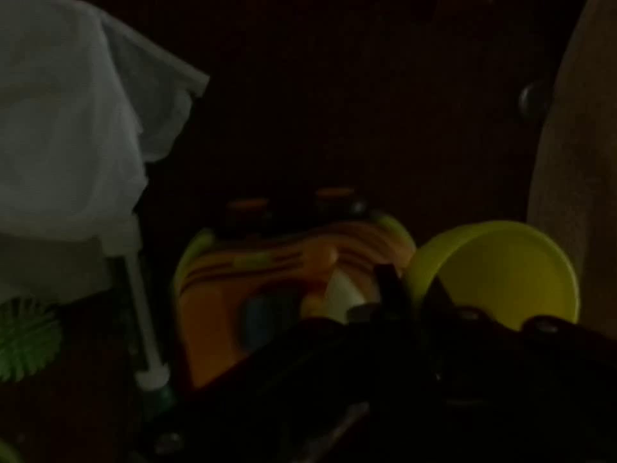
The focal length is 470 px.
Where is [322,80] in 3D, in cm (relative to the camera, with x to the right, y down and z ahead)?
(0.7, -7.5, 23.4)

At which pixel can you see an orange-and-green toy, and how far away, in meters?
[293, 271], 0.185 meters

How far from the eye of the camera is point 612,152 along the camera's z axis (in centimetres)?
23.8

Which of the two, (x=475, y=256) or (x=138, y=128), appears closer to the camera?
(x=475, y=256)

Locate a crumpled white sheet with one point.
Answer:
(29, 129)

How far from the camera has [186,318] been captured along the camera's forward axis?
0.622 ft

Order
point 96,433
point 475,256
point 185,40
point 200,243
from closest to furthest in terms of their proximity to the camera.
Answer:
1. point 475,256
2. point 200,243
3. point 185,40
4. point 96,433

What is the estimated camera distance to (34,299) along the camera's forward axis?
22.9 centimetres

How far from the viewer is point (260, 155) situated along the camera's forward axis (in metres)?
0.241

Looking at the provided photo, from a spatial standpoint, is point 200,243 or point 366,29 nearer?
point 200,243

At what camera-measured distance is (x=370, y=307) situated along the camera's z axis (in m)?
0.150

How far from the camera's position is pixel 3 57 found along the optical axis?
207 millimetres

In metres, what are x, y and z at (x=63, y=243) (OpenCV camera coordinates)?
(-0.116, 0.006, 0.226)

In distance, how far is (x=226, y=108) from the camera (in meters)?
0.233

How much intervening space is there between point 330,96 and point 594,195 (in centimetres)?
15.1

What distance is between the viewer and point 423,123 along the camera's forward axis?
24.5cm

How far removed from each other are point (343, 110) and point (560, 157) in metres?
0.120

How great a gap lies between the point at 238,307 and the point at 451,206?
136 mm
